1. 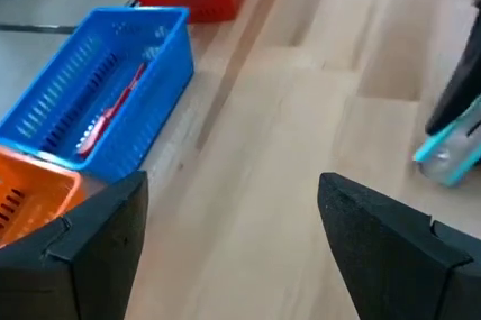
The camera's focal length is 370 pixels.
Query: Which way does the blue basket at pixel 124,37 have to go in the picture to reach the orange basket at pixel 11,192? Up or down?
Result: down
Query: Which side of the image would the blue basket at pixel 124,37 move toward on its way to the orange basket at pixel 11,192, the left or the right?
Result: left
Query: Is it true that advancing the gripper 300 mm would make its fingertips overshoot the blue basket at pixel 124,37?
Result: yes
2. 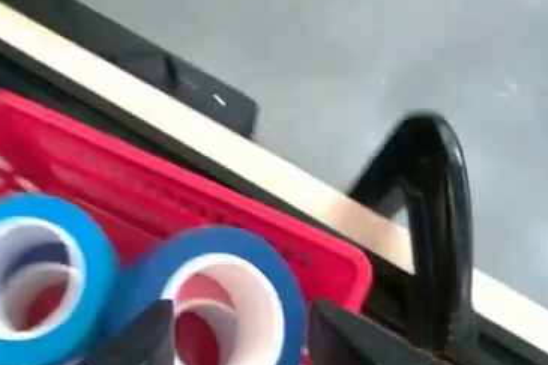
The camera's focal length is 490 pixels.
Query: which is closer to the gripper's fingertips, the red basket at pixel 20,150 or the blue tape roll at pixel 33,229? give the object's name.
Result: the blue tape roll
